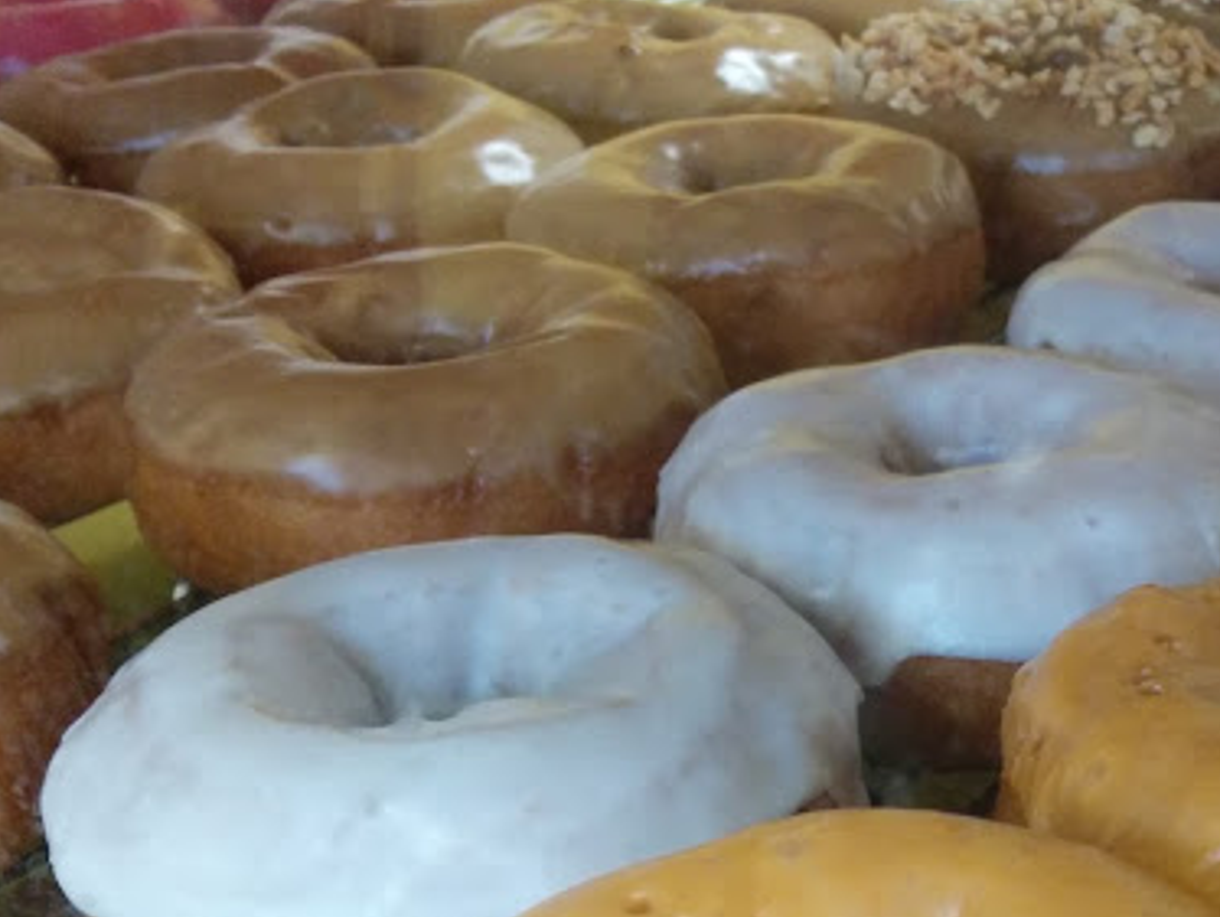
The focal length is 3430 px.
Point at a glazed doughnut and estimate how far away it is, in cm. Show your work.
Pixel: (419, 771)
Opposite edges: (66, 889), (817, 641)
Apparent size = sqrt((817 - 66)^2 + (889 - 641)^2) = 791 px
Actual size ≈ 9.2 cm
Depth = focal length * actual size / apparent size = 3430 * 9.2 / 791 = 39.9 cm
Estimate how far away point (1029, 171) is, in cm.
60.3
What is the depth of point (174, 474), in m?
0.477
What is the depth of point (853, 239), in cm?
54.6
